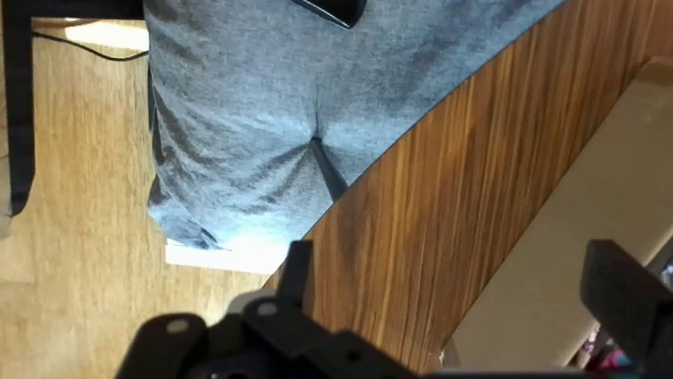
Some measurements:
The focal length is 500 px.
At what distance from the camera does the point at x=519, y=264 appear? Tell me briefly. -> The camera is 0.302 m from the point at x=519, y=264.
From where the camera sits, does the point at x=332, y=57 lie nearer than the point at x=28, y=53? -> No.
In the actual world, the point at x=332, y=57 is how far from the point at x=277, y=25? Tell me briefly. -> approx 0.091 m
